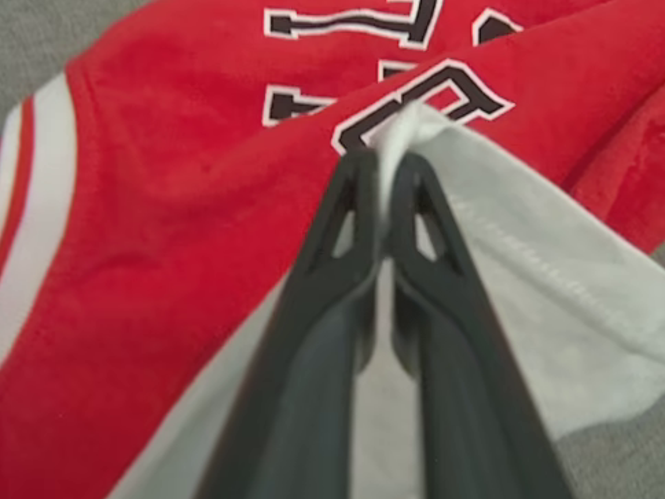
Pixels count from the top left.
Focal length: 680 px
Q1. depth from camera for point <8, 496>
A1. Around 0.157 m.

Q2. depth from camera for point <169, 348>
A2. Around 0.170 m.

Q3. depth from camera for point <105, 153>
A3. Around 0.181 m.

